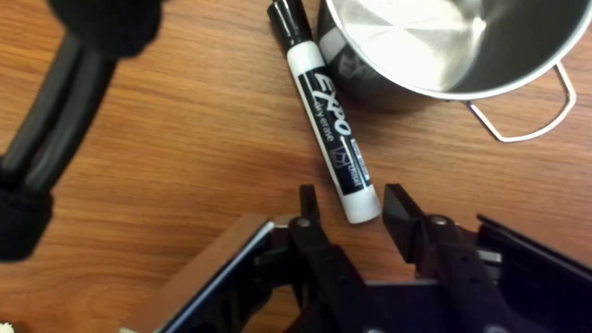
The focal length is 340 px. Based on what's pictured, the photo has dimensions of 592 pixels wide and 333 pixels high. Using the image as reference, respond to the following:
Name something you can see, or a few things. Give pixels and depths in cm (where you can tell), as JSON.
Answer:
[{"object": "shiny silver pot", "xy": [370, 85]}, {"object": "dry-erase marker", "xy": [333, 134], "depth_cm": 17.3}]

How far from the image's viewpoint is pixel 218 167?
19.2 centimetres

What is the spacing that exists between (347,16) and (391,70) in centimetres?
3.7

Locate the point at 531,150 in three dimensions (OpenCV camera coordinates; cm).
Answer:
(13.3, -1.0, 19.2)

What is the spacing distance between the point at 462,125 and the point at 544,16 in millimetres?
67

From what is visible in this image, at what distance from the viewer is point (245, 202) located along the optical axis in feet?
0.63

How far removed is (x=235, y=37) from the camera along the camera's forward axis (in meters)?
0.19

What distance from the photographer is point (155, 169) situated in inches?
7.54

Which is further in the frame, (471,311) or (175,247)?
(175,247)

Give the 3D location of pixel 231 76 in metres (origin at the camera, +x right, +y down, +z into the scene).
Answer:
(-0.037, -0.051, 0.190)

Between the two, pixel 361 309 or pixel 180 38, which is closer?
pixel 361 309

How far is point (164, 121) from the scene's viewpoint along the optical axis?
0.19 metres

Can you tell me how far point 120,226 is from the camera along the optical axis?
193 mm

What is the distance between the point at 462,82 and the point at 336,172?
0.268 ft

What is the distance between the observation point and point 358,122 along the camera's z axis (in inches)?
7.51

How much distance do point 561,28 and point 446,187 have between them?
9.4 cm

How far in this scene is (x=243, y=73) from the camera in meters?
0.19
